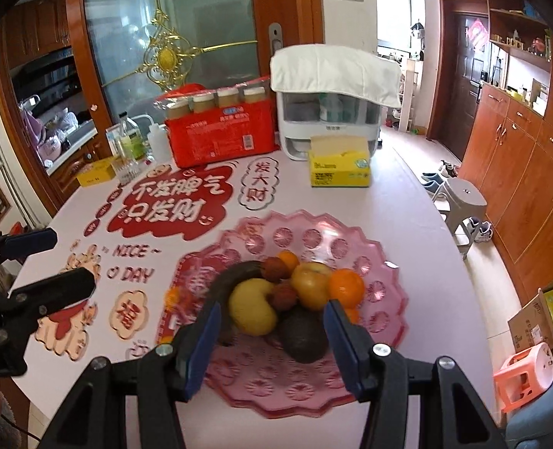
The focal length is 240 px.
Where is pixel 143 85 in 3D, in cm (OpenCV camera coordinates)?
(-45.9, -50.0, 61.9)

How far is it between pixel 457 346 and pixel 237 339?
12.65 inches

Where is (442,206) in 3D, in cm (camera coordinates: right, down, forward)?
(102.5, -13.0, 118.6)

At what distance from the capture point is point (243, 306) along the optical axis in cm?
24.9

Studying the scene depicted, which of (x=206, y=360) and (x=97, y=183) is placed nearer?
(x=206, y=360)

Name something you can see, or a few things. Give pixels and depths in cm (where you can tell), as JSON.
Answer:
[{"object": "grey stool", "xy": [463, 205], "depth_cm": 95.9}, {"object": "wooden cabinets", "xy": [532, 163]}, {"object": "white cloth", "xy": [336, 73], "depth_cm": 41.7}, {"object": "yellow tissue box", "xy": [340, 163], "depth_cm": 47.9}, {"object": "table", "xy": [405, 216], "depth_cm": 42.9}, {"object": "cardboard box", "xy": [535, 320]}]

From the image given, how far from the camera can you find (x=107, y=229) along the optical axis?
0.47 meters

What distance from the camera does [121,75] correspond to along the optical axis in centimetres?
57.6

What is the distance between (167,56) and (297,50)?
436mm

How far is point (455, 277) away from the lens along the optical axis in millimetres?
316

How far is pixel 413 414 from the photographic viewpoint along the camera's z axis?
0.18m

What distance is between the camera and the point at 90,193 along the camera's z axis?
616 mm

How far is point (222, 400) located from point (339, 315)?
0.23 m

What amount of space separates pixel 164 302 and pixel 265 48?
2.272 feet

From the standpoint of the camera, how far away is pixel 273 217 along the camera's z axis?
350 mm

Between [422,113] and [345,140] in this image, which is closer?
[345,140]

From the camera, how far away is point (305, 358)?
0.22 meters

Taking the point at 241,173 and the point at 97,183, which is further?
the point at 97,183
